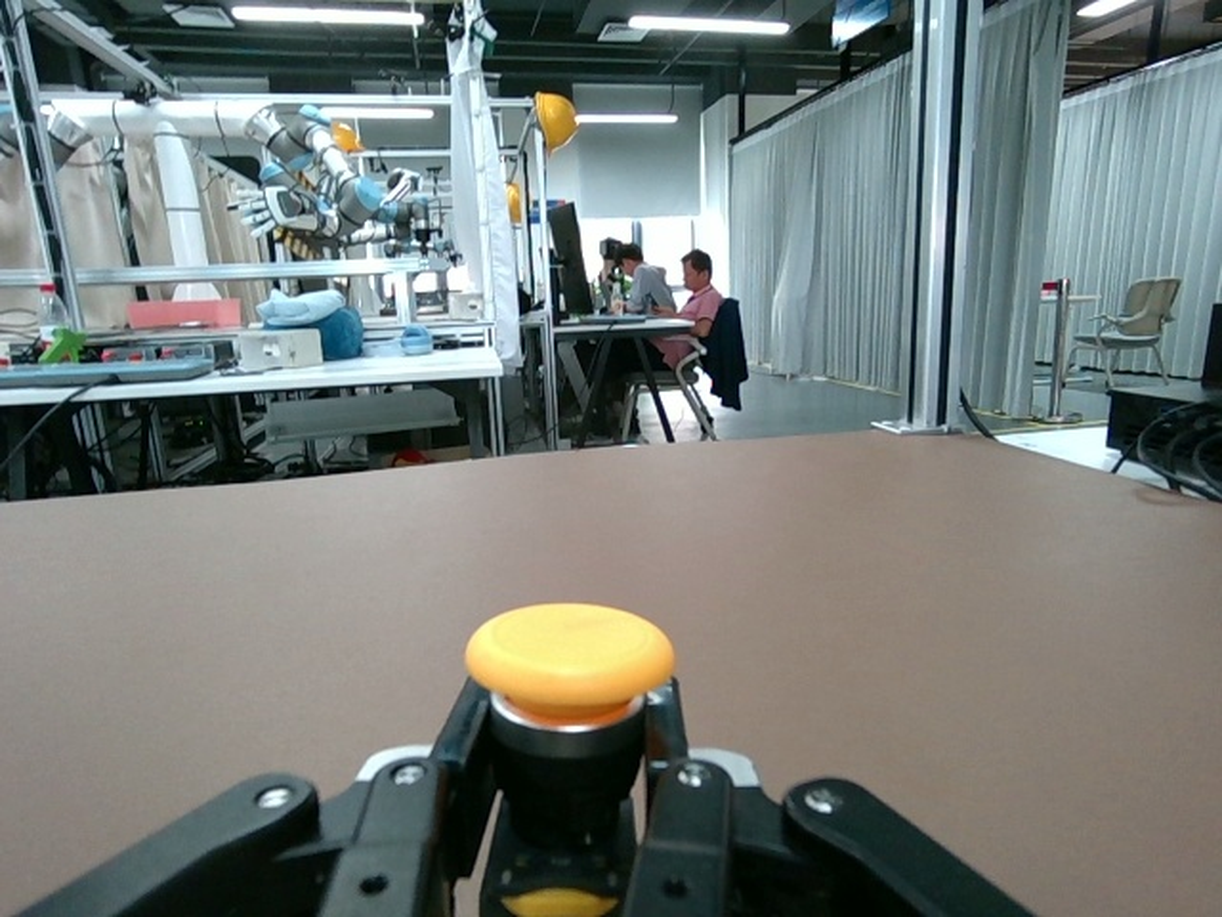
What gripper opening do I need for the small orange-capped push-button?
A: 4 cm
B: 7 cm
C: 2 cm
A: 4 cm
